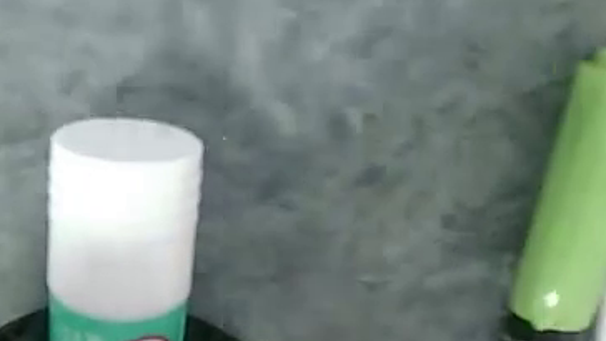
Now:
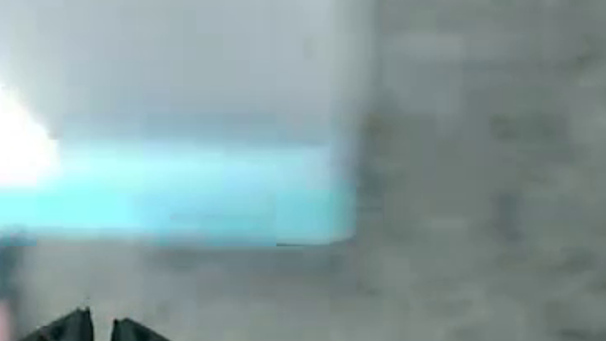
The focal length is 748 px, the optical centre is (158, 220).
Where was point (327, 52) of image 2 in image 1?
out of view
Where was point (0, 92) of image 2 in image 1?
out of view
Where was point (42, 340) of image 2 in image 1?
on the gripper
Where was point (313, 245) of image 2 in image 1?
out of view
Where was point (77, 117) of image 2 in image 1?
out of view
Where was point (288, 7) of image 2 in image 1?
out of view
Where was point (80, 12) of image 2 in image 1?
out of view
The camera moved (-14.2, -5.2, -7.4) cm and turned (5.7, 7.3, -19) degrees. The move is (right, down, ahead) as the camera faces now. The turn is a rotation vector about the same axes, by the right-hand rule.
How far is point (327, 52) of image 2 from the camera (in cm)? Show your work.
In image 1: out of view, so can't triangulate
Estimated depth ≈ 16.2 cm
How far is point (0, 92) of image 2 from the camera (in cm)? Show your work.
In image 1: out of view, so can't triangulate
Estimated depth ≈ 16.1 cm
